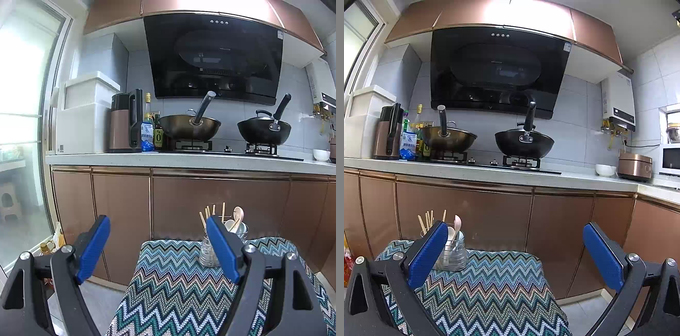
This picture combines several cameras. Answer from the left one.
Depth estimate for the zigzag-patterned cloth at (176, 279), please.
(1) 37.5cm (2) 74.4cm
1
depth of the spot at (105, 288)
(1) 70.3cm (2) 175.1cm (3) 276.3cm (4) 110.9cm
1
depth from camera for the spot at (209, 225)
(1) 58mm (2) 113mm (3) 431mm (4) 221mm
2
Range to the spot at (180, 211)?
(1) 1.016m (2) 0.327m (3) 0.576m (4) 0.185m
3
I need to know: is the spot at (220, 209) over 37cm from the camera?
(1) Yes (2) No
1
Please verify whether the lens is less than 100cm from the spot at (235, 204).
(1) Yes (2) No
1
